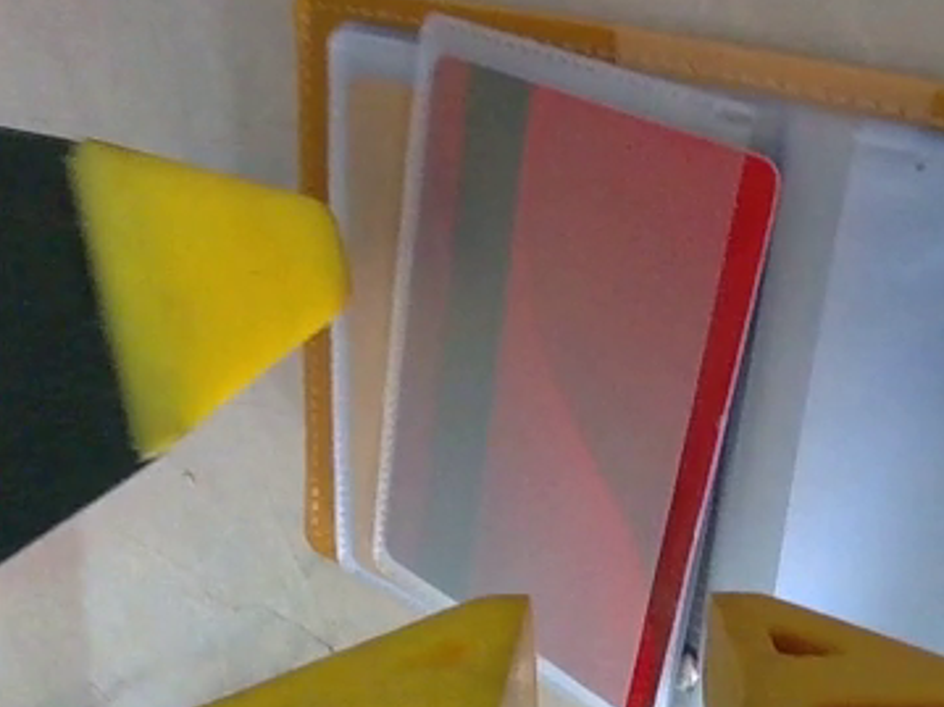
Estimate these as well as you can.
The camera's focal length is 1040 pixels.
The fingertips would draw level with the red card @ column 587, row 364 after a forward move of 2.1 inches.
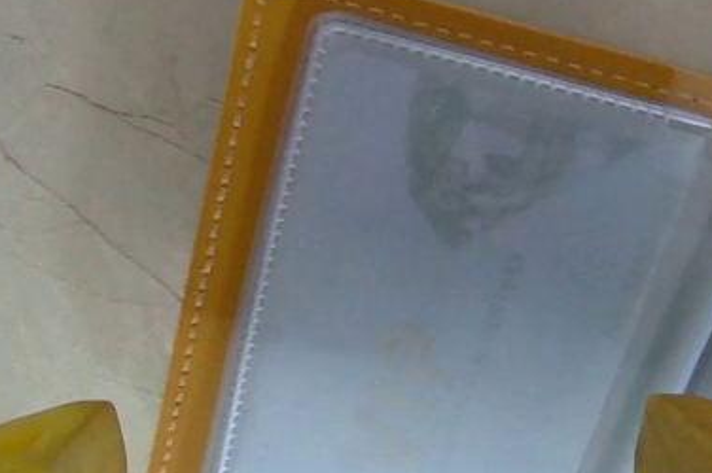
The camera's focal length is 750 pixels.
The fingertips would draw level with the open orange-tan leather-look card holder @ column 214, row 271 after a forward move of 1.3 inches.
